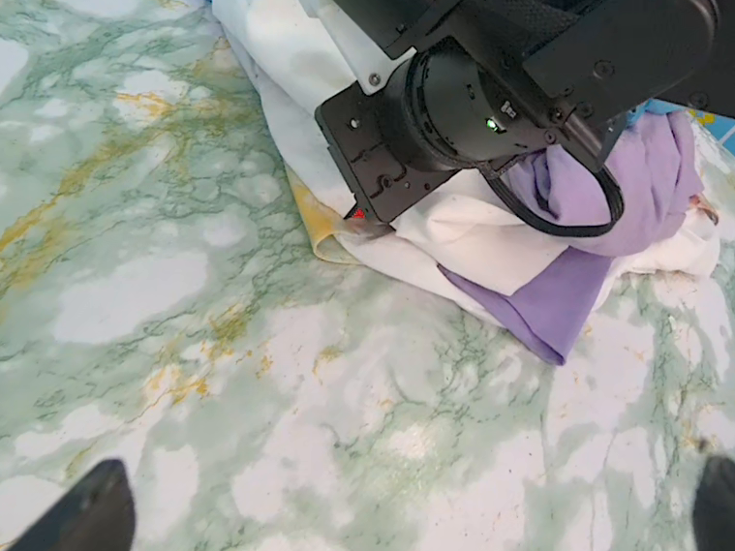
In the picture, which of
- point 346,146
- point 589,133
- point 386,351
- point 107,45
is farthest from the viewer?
point 107,45

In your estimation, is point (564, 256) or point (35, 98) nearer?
point (35, 98)

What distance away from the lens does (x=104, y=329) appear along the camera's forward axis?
36.9cm

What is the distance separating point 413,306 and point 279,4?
0.207 meters

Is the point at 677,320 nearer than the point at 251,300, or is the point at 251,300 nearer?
the point at 251,300

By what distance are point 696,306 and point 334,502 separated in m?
0.330

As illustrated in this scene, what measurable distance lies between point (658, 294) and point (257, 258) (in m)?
0.314

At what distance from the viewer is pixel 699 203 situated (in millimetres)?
570

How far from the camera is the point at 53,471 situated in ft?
1.106

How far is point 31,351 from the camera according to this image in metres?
0.354

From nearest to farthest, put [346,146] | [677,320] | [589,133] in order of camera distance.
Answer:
[589,133], [346,146], [677,320]

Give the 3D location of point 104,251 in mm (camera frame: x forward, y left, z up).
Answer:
(386, 148, 17)

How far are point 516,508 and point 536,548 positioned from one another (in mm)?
21

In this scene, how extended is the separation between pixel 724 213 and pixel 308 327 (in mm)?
418

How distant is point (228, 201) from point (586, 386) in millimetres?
264

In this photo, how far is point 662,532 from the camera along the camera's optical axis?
42.8cm

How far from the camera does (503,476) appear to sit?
0.409m

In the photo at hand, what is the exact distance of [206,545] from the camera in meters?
0.345

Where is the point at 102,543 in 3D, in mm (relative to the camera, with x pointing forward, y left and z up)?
(101, 36, -32)

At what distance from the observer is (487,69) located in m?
0.225

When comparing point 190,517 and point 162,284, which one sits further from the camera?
point 162,284

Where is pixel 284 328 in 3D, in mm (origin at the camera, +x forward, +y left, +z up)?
(402, 47, -25)

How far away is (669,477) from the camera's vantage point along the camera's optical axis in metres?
0.446
